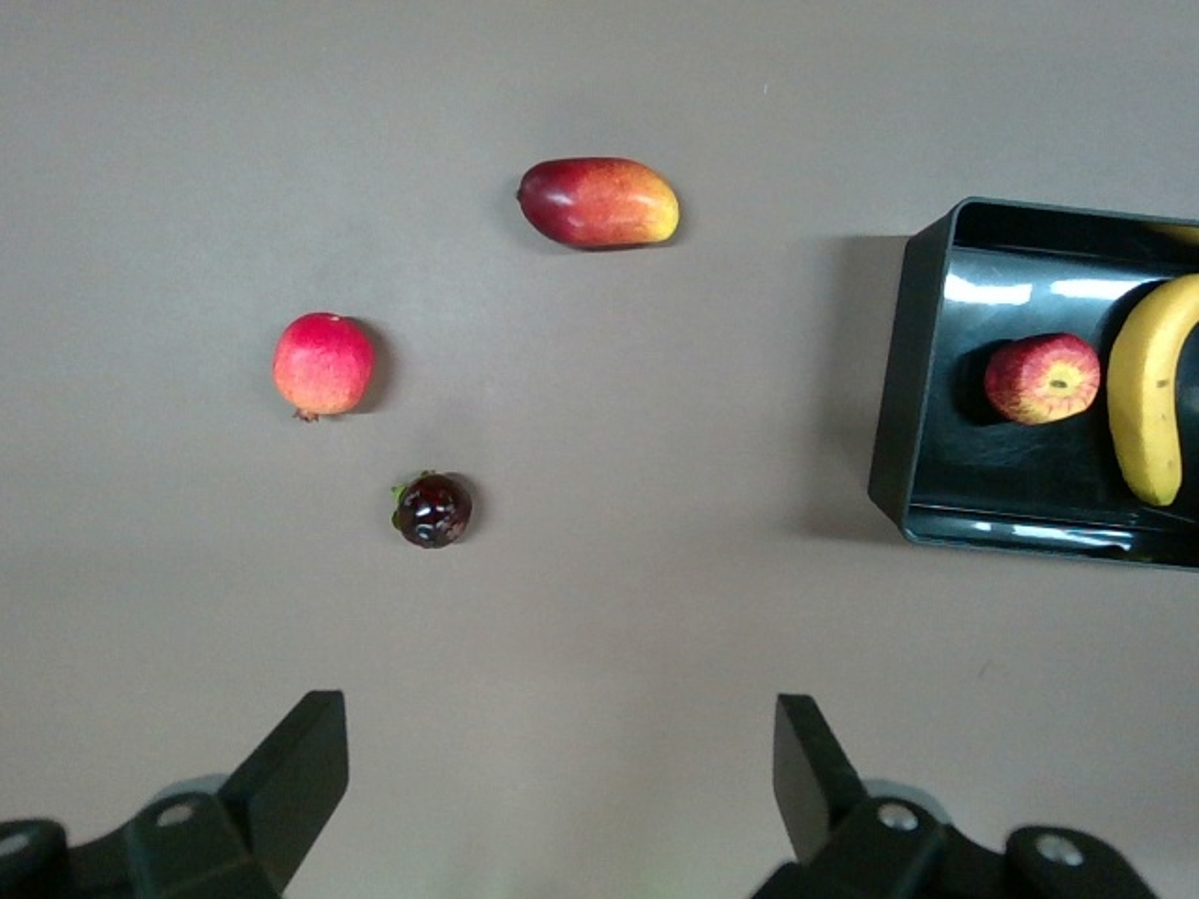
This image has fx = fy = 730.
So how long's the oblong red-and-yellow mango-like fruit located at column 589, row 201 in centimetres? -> 11.9 centimetres
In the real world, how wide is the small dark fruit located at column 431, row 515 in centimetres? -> 5.9 centimetres
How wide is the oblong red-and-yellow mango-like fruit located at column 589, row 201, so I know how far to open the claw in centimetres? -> 6.4 centimetres
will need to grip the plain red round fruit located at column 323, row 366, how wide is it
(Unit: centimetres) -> 7.1 centimetres
